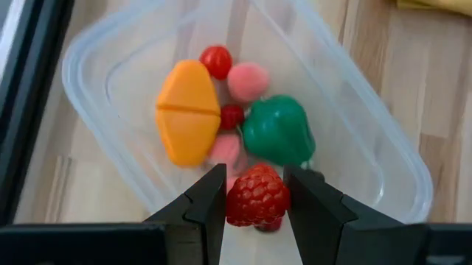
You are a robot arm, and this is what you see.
Prompt: Suppose someone rolled the red raspberry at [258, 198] directly at the tupperware. Would it head toward the left or right of the photo?
Response: left

Prompt: Sliding the tupperware straight sideways out of the frame, which way is the shorter trip, left or right?
Response: left

